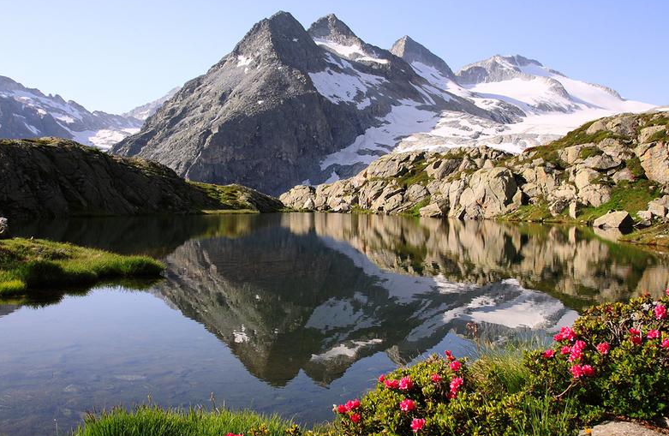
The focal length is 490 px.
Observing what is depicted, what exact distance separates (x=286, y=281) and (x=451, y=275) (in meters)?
13.5

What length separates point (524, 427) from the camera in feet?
25.5

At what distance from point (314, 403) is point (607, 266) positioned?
37263 mm

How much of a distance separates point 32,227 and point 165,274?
48892 mm

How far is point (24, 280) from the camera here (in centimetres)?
2785

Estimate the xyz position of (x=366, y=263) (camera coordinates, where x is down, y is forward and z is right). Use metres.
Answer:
(4.41, 47.10, 2.96)

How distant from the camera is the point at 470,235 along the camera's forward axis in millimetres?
80730

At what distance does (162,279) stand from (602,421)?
31342 millimetres

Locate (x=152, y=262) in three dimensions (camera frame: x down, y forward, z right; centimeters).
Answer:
(348, 3688, -1413)

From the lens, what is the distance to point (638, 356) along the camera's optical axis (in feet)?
27.6

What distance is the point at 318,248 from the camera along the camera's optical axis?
5979 centimetres

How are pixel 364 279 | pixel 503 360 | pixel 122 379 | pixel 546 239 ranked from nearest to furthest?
pixel 503 360 → pixel 122 379 → pixel 364 279 → pixel 546 239

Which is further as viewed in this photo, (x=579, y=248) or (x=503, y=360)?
(x=579, y=248)

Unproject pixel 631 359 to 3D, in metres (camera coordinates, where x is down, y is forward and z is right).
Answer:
(2.35, 8.41, 4.91)

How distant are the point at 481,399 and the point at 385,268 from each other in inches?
1383

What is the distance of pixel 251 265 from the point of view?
43.9 meters

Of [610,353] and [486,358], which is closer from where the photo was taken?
[610,353]

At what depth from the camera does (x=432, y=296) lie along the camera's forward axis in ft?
101

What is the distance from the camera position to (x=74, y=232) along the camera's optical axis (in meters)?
67.8

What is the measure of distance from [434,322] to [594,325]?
15260 mm

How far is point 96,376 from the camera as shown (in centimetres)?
1534

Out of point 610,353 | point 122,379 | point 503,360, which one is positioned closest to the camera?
point 610,353

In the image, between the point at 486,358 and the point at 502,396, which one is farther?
the point at 486,358
